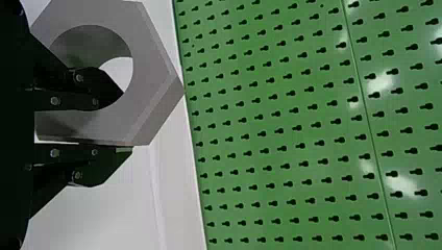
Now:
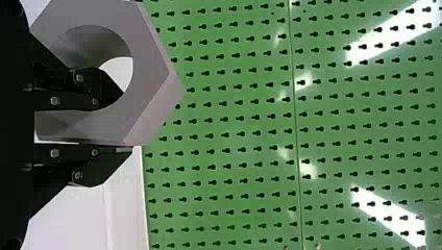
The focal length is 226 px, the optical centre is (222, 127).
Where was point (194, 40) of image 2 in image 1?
[238, 52]
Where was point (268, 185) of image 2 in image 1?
[343, 206]
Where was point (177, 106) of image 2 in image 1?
[228, 123]
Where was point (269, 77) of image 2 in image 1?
[327, 77]
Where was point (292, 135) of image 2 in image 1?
[367, 142]
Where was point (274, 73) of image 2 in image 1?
[333, 71]
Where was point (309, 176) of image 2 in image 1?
[400, 194]
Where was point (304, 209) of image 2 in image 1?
[400, 239]
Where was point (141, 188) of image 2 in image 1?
[197, 210]
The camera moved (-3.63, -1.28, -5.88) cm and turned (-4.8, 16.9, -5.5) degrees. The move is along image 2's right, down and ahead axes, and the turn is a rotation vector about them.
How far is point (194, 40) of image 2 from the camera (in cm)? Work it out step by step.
Match in image 1: (238, 52)
Lens distortion: small
With the camera's turn undone = (238, 52) rotated by (4.8, -16.9, 5.5) degrees = (179, 27)
Parallax in x = 179 − 194 = -15 px
Pixels from centre = 179 − 222 = -43 px
Depth = (focal length × move right − pixels from centre × move ahead) ÷ parallax = (226 × (-3.63) − (-43) × (-5.88)) ÷ (-15) = (-820.38 − 252.84) ÷ (-15) = -1073.22 ÷ (-15) = 71.5 cm
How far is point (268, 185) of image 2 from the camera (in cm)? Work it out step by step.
Match in image 1: (343, 206)
Lens distortion: small
With the camera's turn undone = (343, 206) rotated by (4.8, -16.9, 5.5) degrees = (259, 186)
Parallax in x = 259 − 268 = -9 px, too small to triangulate
Depth by eye ≈ 70.1 cm
